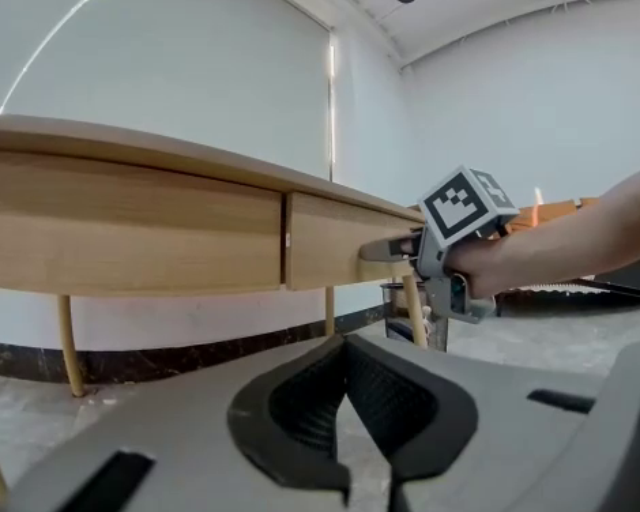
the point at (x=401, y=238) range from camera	241mm.
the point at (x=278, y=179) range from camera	202mm.
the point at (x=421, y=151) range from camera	1775mm.
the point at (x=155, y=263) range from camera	157mm.
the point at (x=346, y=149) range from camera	1207mm.
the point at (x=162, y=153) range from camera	136mm.
